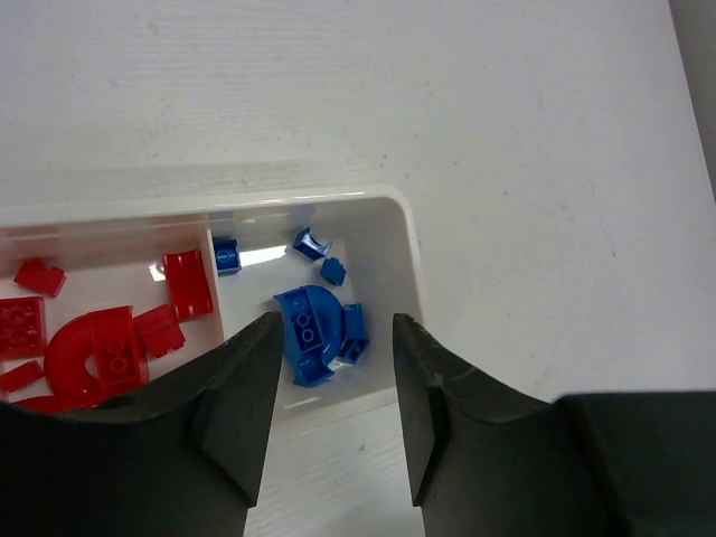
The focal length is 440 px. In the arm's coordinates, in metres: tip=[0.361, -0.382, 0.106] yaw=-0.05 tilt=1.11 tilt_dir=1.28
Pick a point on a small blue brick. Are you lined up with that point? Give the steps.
Small blue brick: at (331, 271)
Going straight down, the gripper lands at: (272, 331)
Error right in the picture ≈ 0.028 m
Error up in the picture ≈ 0.032 m
Picture right, in the arm's axes = (cos(yaw), sin(yaw)) = (cos(-0.05), sin(-0.05)) = (0.999, -0.050)
Picture up, in the arm's axes = (-sin(yaw), cos(yaw)) = (0.050, 0.999)
Move = error right × picture right + error up × picture up = 0.028 × (0.999, -0.050) + 0.032 × (0.050, 0.999) = (0.030, 0.031) m
Goal = tip + move = (0.361, -0.382) + (0.030, 0.031) = (0.391, -0.351) m
Distance to move = √(0.030² + 0.031²) = 0.043 m
Lined up (within 0.02 m)? 0.043 ≥ 0.02, so no
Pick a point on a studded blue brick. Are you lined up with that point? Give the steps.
Studded blue brick: at (227, 257)
Going straight down, the gripper lands at: (272, 331)
Error right in the picture ≈ -0.028 m
Error up in the picture ≈ 0.036 m
Picture right, in the arm's axes = (cos(yaw), sin(yaw)) = (cos(-0.05), sin(-0.05)) = (0.999, -0.050)
Picture up, in the arm's axes = (-sin(yaw), cos(yaw)) = (0.050, 0.999)
Move = error right × picture right + error up × picture up = -0.028 × (0.999, -0.050) + 0.036 × (0.050, 0.999) = (-0.026, 0.037) m
Goal = tip + move = (0.361, -0.382) + (-0.026, 0.037) = (0.335, -0.345) m
Distance to move = √((-0.026)² + 0.037²) = 0.045 m
Lined up (within 0.02 m)? 0.045 ≥ 0.02, so no
